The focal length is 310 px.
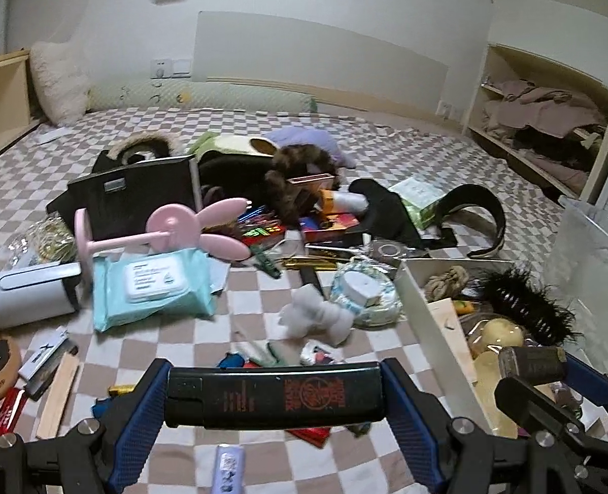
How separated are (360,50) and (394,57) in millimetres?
165

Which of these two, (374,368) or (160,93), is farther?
(160,93)

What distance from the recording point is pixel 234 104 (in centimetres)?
105.6

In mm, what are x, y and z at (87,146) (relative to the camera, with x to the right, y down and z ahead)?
(-556, -285, 646)

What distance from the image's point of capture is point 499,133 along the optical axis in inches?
50.47

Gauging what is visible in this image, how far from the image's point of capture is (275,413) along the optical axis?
3.58 inches

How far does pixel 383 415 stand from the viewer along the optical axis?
0.097 m

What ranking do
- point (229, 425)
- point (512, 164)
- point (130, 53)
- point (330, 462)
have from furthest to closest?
point (512, 164)
point (130, 53)
point (330, 462)
point (229, 425)

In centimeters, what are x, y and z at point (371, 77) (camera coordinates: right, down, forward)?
(31.7, -76.6, 124.1)

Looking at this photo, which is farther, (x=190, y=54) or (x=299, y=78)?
(x=299, y=78)

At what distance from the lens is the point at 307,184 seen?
502mm

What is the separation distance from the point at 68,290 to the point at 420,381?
0.402 meters

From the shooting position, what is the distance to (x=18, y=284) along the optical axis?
8.93 inches

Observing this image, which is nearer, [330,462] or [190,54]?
[330,462]

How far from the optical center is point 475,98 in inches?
53.68

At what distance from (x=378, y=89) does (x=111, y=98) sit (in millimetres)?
1118

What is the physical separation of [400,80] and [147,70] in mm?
1098

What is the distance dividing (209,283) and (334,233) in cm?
20.4

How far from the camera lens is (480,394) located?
10.70 inches

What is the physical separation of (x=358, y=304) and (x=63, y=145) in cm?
84.0

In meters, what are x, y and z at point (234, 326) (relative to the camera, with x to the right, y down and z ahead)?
(-0.075, 0.085, 0.324)

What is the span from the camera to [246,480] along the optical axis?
0.629ft

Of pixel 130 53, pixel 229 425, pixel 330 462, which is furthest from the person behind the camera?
pixel 130 53
